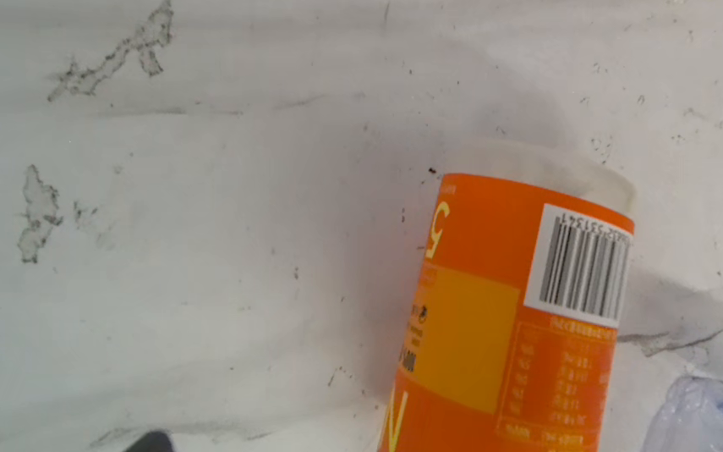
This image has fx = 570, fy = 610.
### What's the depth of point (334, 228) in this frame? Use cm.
20.0

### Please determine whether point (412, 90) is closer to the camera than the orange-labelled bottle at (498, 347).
No.

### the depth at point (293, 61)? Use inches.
8.1

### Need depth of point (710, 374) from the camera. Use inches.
7.6

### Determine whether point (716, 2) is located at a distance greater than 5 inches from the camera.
Yes.

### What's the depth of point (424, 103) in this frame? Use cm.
20.3

